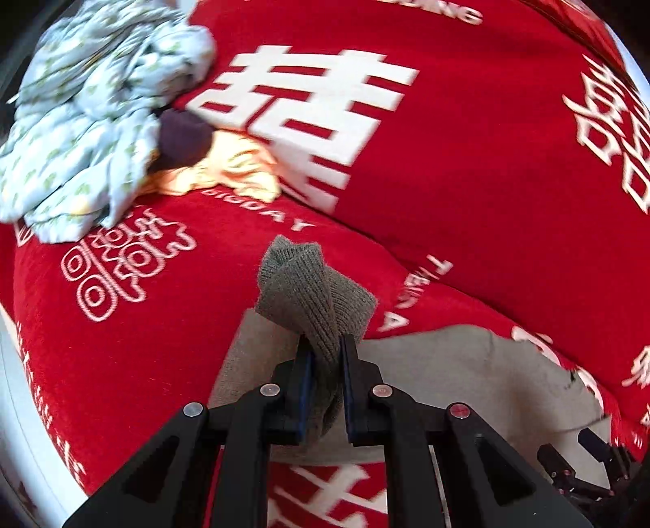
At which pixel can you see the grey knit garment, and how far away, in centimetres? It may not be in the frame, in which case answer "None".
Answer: [313, 292], 10.7 cm
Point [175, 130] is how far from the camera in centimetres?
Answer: Roughly 30.6 cm.
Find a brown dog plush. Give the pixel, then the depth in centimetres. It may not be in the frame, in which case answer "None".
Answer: None
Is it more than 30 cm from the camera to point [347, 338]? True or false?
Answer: false
